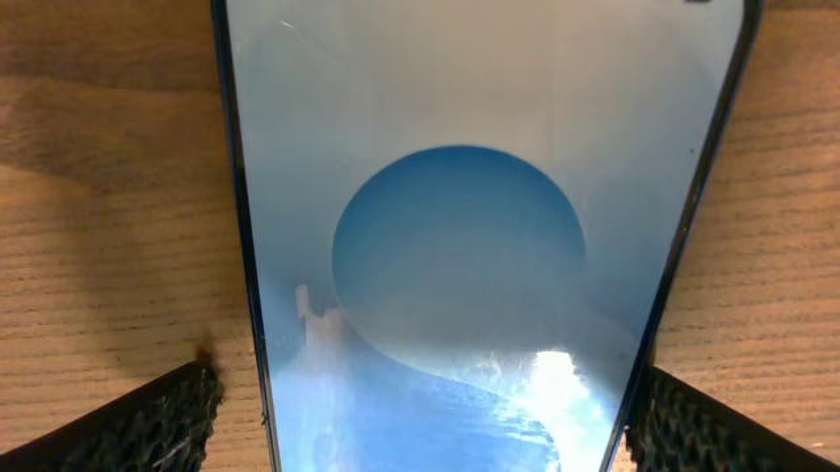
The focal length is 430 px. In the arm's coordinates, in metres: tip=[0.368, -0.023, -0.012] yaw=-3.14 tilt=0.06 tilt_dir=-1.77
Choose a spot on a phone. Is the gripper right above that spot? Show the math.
Phone: at (474, 137)
Spot straight below the gripper: (418, 387)
Offset right in the picture ~ 0.008 m
Offset up in the picture ~ 0.057 m
Picture right, in the arm's axes = (cos(yaw), sin(yaw)) = (cos(-3.14), sin(-3.14)) = (-1.000, -0.002)
Picture up, in the arm's axes = (-sin(yaw), cos(yaw)) = (0.002, -1.000)
Move = offset right * picture right + offset up * picture up = 0.008 * (-1.000, -0.002) + 0.057 * (0.002, -1.000) = (-0.008, -0.057) m
New position = tip + move = (0.368, -0.023) + (-0.008, -0.057) = (0.360, -0.080) m
Length of the move = sqrt((-0.008)**2 + (-0.057)**2) = 0.058 m
Lined up (within 0.02 m)? 0.058 >= 0.02, so no
